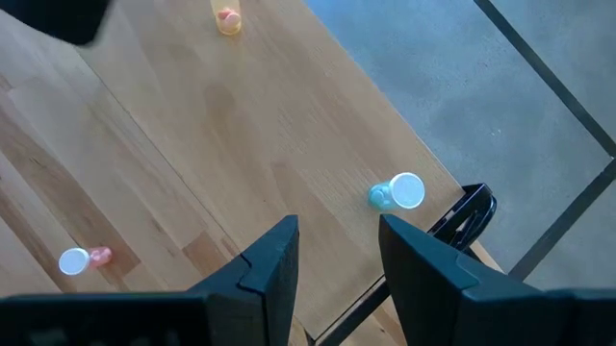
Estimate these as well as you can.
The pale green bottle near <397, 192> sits 12.8 cm from the gripper's fingertips.
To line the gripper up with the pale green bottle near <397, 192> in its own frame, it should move 4.9 cm to the right and 3.7 cm down.
